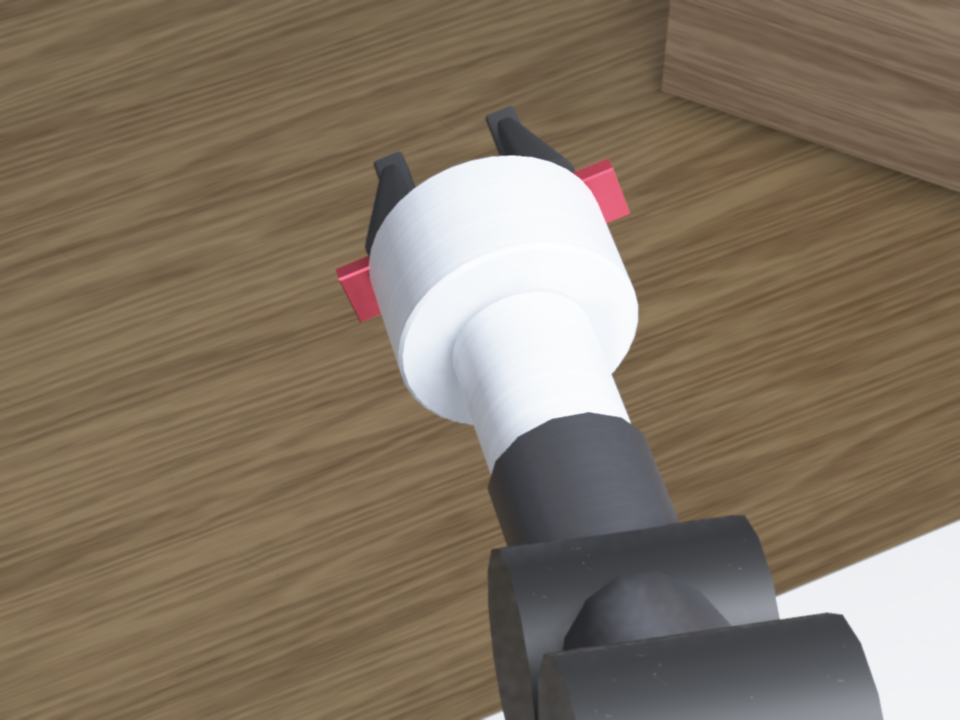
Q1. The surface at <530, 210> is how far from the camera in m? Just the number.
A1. 0.948

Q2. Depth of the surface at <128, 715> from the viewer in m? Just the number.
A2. 2.301

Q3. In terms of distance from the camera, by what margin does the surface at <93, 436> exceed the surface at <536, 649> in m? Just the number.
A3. 1.647

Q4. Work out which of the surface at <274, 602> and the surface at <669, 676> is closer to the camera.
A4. surface at <669, 676>

